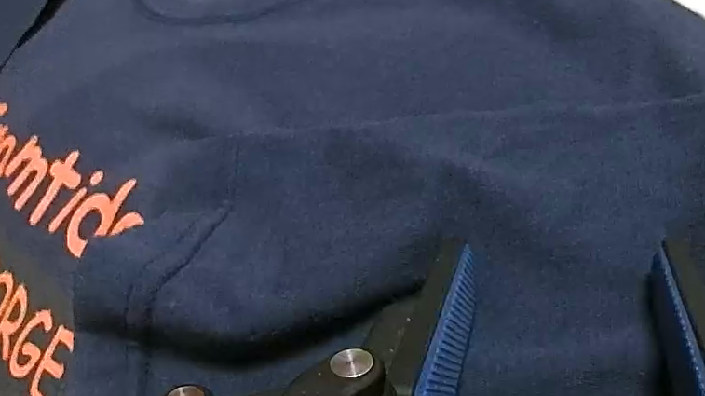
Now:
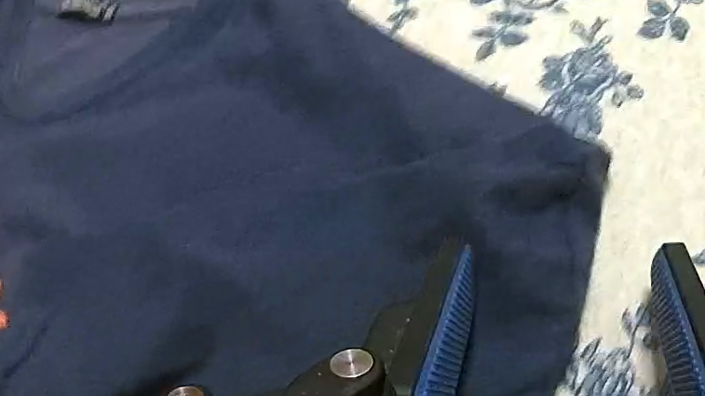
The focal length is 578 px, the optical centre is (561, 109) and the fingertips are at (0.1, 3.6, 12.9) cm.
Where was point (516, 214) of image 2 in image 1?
out of view
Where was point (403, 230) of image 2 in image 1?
[687, 160]
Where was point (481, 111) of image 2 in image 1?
out of view
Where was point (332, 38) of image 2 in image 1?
out of view
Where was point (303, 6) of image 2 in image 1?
out of view
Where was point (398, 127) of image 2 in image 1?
[663, 64]
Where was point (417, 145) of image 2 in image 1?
[687, 82]
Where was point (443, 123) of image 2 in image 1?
out of view
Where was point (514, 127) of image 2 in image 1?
out of view
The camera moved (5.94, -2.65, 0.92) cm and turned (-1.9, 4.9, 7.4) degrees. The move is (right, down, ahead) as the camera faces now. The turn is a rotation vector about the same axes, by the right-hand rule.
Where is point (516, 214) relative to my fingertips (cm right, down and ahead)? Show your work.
Match in image 1: out of view, so can't triangulate
Depth ≈ 13.5 cm
Right of the camera = (x - centre x) * depth / focal length = (516 - 561) * 13.5 / 578 = -1.1 cm
Down from the camera = (y - centre y) * depth / focal length = (214 - 109) * 13.5 / 578 = 2.5 cm
From the fingertips = (right, down, depth) - fingertips = (-1.1, 2.5, 13.5) - (0.1, 3.6, 12.9) = (-1.2, -1.1, 0.6) cm
Would closing now pinch that exact spot? maybe
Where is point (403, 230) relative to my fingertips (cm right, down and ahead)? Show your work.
Match in image 1: (687, 160)
Lens distortion: small
With the camera's turn undone = (687, 160) rotated by (1.9, -4.9, -7.4) degrees = (640, 127)
Shift in x = 640 - 403 = 237 px
Pixels from centre = 640 - 561 = 79 px
Depth = (focal length * move right - pixels from centre * move ahead) / shift = (578 * 5.94 - 79 * 0.92) / 237 = (3433.32 - 72.68) / 237 = 3360.64 / 237 = 14.2 cm
Right of the camera ≈ -4.0 cm
Down from the camera ≈ 3.1 cm
From the fingertips = (right, down, depth) - fingertips = (-4.0, 3.1, 14.2) - (0.1, 3.6, 12.9) = (-4.1, -0.5, 1.3) cm
Would closing now pinch that exact spot? maybe
